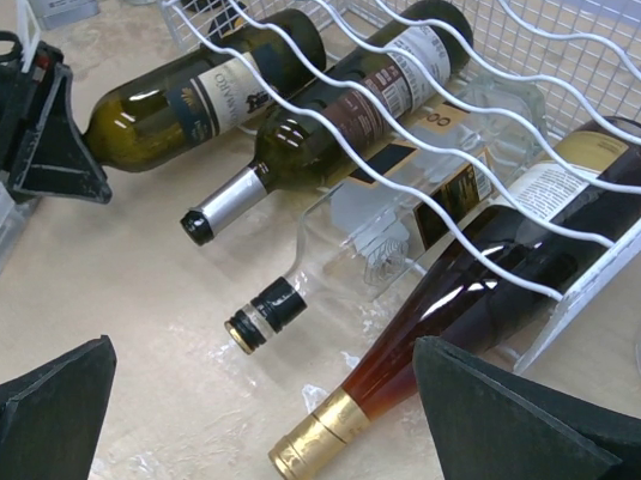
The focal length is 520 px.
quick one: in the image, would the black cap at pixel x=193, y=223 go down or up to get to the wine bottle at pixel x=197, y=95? Up.
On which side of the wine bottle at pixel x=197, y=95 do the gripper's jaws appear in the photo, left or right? Right.
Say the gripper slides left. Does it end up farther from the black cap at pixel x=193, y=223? No.
